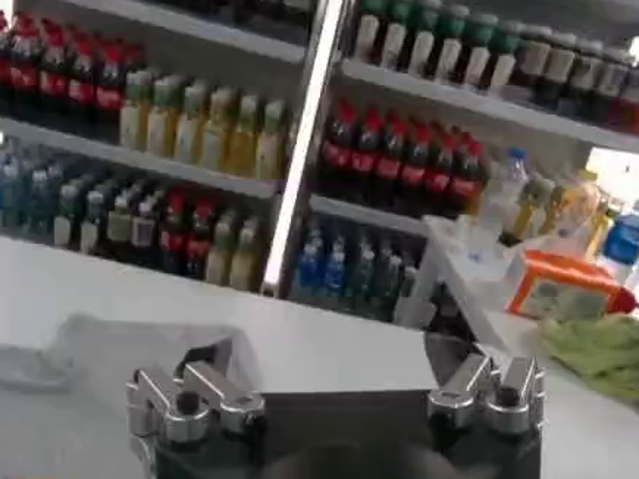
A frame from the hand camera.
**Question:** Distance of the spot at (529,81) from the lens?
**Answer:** 1.26 meters

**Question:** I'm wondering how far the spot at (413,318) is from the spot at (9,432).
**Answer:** 1.01 meters

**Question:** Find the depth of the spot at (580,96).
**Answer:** 1.28 meters

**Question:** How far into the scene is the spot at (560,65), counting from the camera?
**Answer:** 1.25 meters

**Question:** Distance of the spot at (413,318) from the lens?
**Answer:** 1.24 meters

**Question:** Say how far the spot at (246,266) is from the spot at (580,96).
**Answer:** 1.01 meters

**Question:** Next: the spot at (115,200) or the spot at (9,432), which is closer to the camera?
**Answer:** the spot at (9,432)

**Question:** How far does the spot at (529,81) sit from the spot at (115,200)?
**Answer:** 1.18 meters

